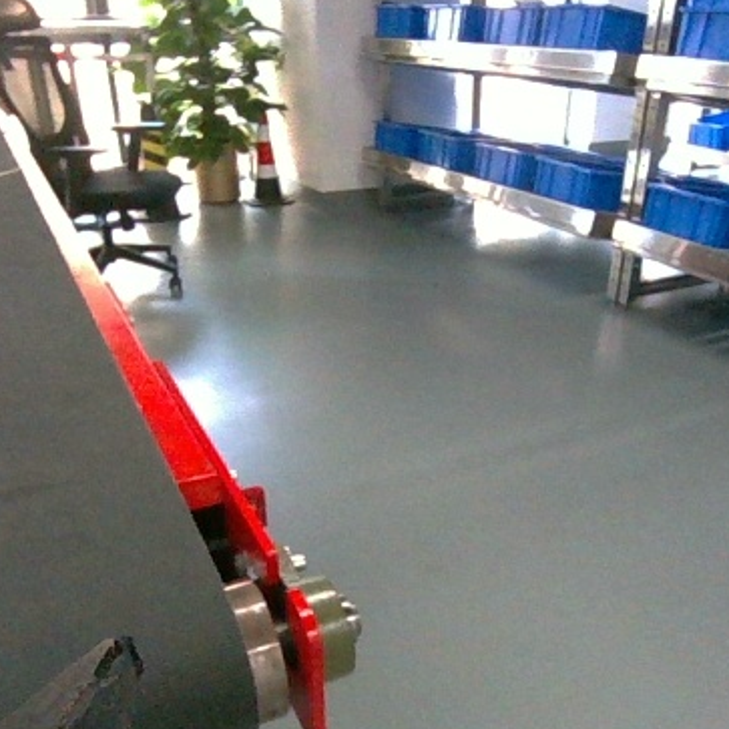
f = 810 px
what's the side-to-side gap from the fingers to the end roller at (x=258, y=653) 8.5 cm left
Ignoring left-right and up-down, how far ahead of the fingers along the tool axis is the end roller at (x=258, y=653)? 26.2 cm
